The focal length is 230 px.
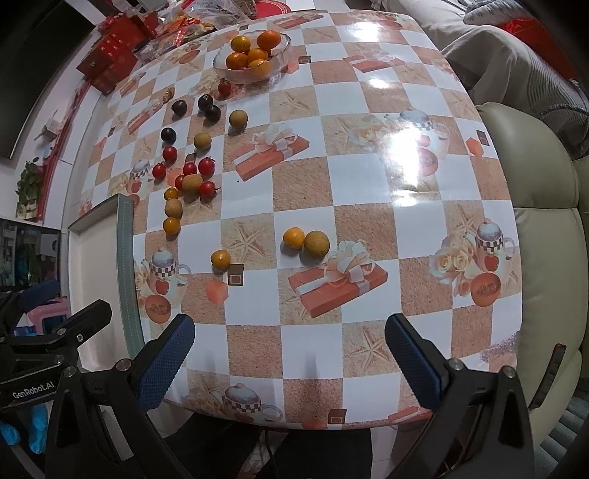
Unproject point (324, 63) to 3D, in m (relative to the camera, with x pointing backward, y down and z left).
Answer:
(-0.264, -0.298, -0.055)

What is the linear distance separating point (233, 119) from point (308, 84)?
0.405 ft

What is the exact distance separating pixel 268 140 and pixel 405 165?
0.173 meters

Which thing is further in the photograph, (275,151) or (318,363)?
(275,151)

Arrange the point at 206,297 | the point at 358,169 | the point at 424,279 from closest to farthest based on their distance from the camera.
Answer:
the point at 424,279 → the point at 358,169 → the point at 206,297

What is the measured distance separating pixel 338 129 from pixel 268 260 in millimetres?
184

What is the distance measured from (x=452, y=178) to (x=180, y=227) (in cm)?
35.6

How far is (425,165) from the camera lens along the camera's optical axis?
0.226 meters

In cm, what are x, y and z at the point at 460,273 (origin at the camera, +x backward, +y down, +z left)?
(-20.6, 2.5, -19.8)

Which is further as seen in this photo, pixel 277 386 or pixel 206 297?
pixel 206 297

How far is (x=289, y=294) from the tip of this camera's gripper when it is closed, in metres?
0.115

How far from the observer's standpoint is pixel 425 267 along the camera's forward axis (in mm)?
218

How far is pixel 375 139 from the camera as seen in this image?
241 mm

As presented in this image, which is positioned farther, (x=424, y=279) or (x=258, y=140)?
(x=258, y=140)

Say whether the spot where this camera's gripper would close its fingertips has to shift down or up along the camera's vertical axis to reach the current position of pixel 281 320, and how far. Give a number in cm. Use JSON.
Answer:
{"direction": "down", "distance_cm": 3.9}

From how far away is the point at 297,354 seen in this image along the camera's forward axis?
23.3cm

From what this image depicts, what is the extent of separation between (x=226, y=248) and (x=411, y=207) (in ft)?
0.718

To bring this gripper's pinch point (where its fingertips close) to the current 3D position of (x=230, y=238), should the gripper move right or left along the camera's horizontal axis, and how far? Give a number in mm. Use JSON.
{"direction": "left", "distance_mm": 71}

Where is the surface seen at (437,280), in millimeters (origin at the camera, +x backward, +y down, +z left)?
(-213, 32, -165)

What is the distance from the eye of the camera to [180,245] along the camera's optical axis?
0.899ft

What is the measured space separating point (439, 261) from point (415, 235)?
0.041m

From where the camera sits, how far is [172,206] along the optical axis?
0.857 feet

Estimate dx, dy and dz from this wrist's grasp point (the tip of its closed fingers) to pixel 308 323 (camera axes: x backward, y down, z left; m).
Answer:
(-0.107, 0.041, -0.019)

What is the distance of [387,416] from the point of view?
7.81 inches

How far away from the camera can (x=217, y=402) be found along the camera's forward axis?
237 mm

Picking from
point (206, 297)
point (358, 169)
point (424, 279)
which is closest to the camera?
point (424, 279)

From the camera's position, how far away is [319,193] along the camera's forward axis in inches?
9.71
